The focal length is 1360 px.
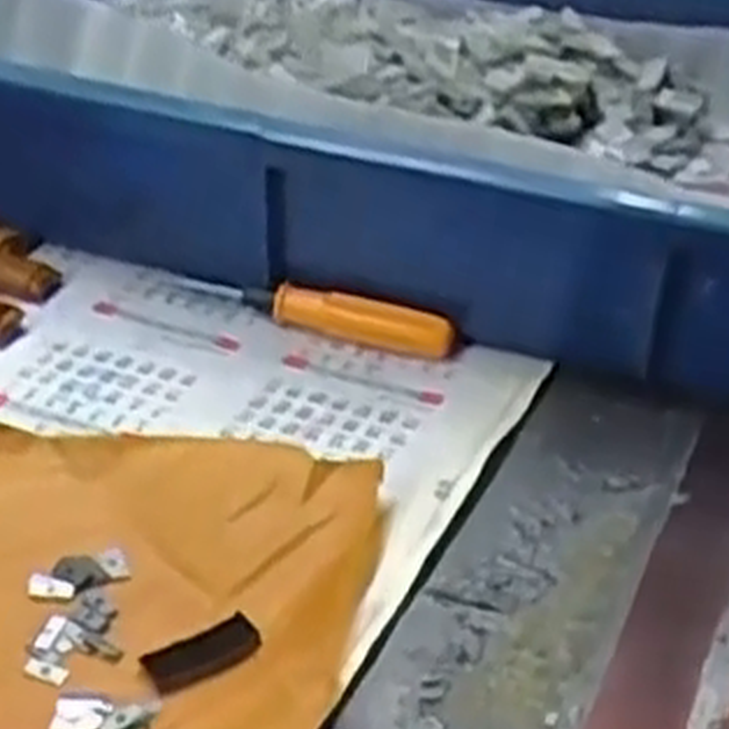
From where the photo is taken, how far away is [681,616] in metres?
0.398

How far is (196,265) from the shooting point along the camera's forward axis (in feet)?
1.813

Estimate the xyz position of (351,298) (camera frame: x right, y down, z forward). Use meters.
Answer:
(-0.005, -0.024, 0.526)

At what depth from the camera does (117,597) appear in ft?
1.282

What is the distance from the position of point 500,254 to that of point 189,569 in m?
0.169

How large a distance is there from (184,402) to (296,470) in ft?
0.253

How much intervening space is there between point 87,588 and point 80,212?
209 mm

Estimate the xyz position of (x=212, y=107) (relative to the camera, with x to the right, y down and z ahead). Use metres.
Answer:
(-0.055, -0.091, 0.511)

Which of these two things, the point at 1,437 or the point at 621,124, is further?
the point at 621,124

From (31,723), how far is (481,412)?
20.5 cm

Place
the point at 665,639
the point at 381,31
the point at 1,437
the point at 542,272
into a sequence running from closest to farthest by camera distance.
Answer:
the point at 665,639, the point at 1,437, the point at 542,272, the point at 381,31

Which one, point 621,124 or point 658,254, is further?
point 621,124

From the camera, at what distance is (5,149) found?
0.550m

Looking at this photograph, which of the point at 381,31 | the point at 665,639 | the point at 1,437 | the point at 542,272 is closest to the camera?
the point at 665,639

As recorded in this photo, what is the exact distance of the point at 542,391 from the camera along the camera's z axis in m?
0.501

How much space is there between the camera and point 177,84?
52.5cm

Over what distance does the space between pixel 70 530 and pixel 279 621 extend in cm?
7.9

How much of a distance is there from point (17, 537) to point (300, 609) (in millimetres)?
95

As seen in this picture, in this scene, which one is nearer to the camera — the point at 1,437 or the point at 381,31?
the point at 1,437

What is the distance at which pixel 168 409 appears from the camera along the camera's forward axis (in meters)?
0.483

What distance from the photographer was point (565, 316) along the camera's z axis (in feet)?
1.641

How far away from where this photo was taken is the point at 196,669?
36.6cm

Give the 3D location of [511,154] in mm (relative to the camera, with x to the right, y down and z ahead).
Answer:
(51, -71, 484)
